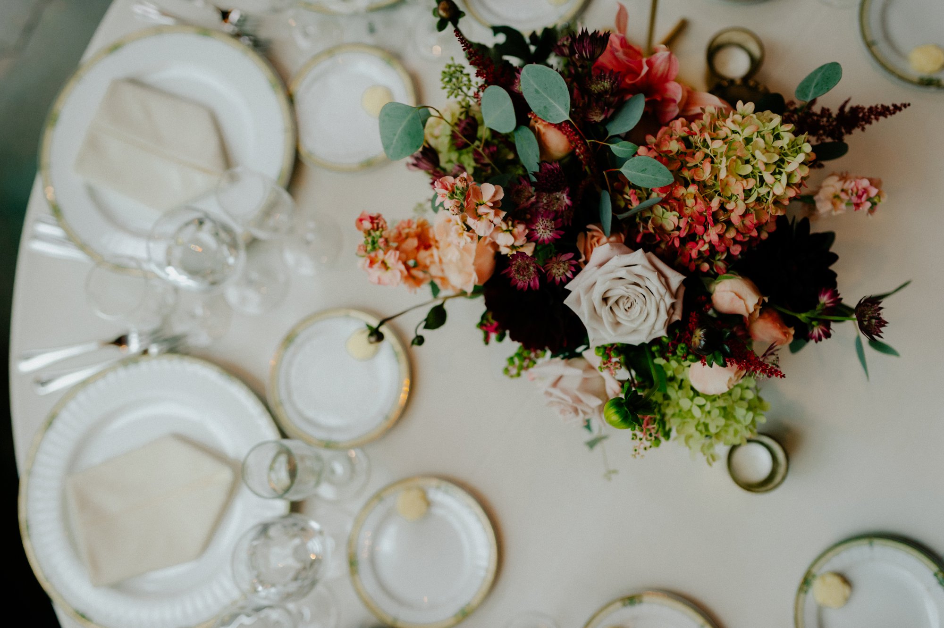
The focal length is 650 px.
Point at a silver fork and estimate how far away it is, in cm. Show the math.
Pixel: (93, 370)
Edge pixels: (33, 389), (186, 338)
Apparent size = √((186 - 33)² + (389 - 338)²) = 161 px
True size ≈ 16.5 cm
Distance from the camera = focal length × true size / apparent size = 650 × 16.5 / 161 = 66.6 cm
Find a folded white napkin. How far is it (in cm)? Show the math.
Pixel: (147, 508)
Edge pixels: (79, 544), (230, 465)
Apparent size = √((230 - 79)² + (544 - 465)²) = 170 px
True size ≈ 16.5 cm
Distance from the camera = focal length × true size / apparent size = 650 × 16.5 / 170 = 63.1 cm
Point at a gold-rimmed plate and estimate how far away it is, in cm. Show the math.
Pixel: (179, 76)
Edge pixels: (45, 195), (266, 61)
Apparent size = √((266 - 45)² + (195 - 61)²) = 258 px
True size ≈ 26.2 cm
Distance from the camera = focal length × true size / apparent size = 650 × 26.2 / 258 = 66.0 cm
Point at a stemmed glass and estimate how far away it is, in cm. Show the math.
Pixel: (304, 472)
Edge pixels: (242, 468), (369, 474)
Apparent size = √((369 - 242)² + (474 - 468)²) = 127 px
True size ≈ 12.0 cm
Distance from the camera = focal length × true size / apparent size = 650 × 12.0 / 127 = 61.4 cm
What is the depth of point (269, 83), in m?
0.654
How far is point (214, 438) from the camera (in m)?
0.647
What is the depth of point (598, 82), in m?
0.444
